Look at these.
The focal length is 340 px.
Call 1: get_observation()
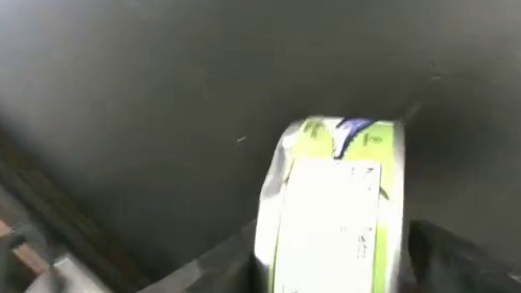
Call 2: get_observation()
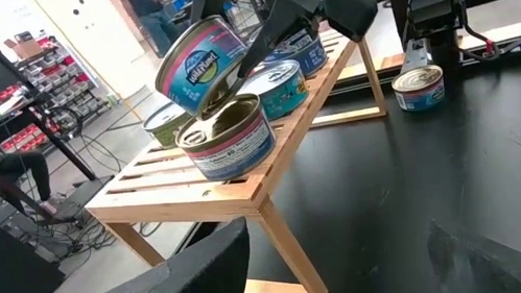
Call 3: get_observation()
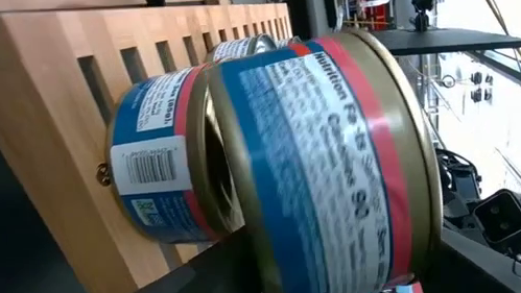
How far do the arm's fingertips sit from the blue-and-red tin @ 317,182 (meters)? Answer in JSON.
{"result_m": 0.036}

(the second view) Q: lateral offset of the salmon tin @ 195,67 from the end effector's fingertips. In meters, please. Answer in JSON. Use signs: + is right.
{"right_m": -0.100}

